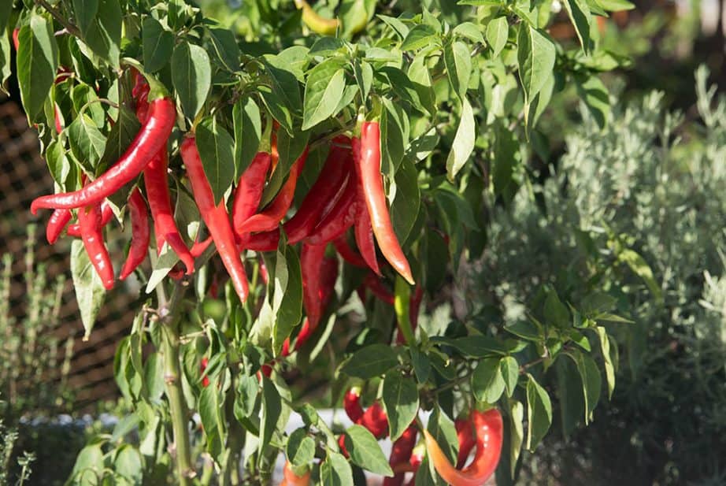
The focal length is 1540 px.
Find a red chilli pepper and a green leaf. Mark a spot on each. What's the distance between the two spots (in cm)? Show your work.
Red chilli pepper: pixel (378, 196), depth: about 101.1 cm
Green leaf: pixel (36, 64), depth: about 94.2 cm
Difference across the image: about 22.5 cm
Depth difference = 101.1 - 94.2 = 6.9 cm
Distance = sqrt(difference across the image^2 + depth difference^2) = sqrt(22.5^2 + 6.9^2) = 23.5 cm
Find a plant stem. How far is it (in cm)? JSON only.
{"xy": [175, 382], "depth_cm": 120.5}
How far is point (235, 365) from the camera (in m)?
1.175
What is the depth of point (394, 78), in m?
0.995
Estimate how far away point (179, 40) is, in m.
0.982
